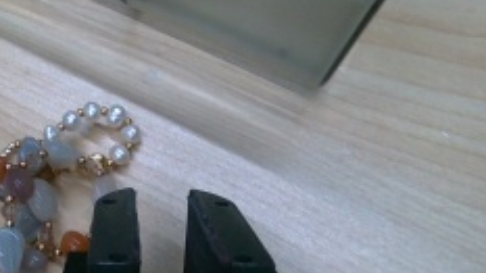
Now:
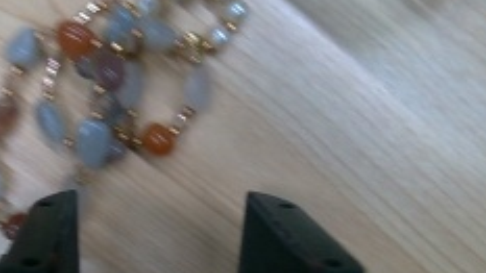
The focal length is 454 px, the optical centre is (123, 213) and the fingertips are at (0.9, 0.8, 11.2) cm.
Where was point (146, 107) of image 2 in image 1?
[63, 221]
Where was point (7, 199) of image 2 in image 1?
out of view
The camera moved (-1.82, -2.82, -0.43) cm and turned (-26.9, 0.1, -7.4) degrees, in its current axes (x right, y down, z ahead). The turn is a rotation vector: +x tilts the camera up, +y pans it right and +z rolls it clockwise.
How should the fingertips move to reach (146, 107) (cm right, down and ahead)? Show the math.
Same point in image 1: (63, 221)
Lens distortion: small
Without the rotation = (63, 221) rotated by (26.9, -0.1, 7.4) degrees = (70, -16)
Disparity in y = -16 - 107 = -123 px
Pixels from centre = -16 - 213 = -229 px
Depth = (focal length × move down - pixels from centre × move ahead) / disparity = (454 × (-2.82) - (-229) × (-0.43)) / (-123) = (-1280.28 - 98.47) / (-123) = -1378.75 / (-123) = 11.2 cm
Right of the camera = (x - centre x) × depth / focal length = (146 - 123) × 11.2 / 454 = 0.6 cm
Down from the camera = (y - centre y) × depth / focal length = (107 - 213) × 11.2 / 454 = -2.6 cm
From the fingertips = (right, down, depth) - fingertips = (0.6, -2.6, 11.2) - (0.9, 0.8, 11.2) = (-0.3, -3.4, 0.0) cm
Is that point where the fingertips would close? no
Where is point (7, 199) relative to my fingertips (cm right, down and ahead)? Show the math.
Same point in image 1: out of view, so can't triangulate
Estimated depth ≈ 11.8 cm
Right of the camera = (x - centre x) × depth / focal length = (7 - 123) × 11.8 / 454 = -3.0 cm
Down from the camera = (y - centre y) × depth / focal length = (199 - 213) × 11.8 / 454 = -0.4 cm
From the fingertips = (right, down, depth) - fingertips = (-3.0, -0.4, 11.8) - (0.9, 0.8, 11.2) = (-3.9, -1.2, 0.6) cm
Is that point where the fingertips would close? maybe
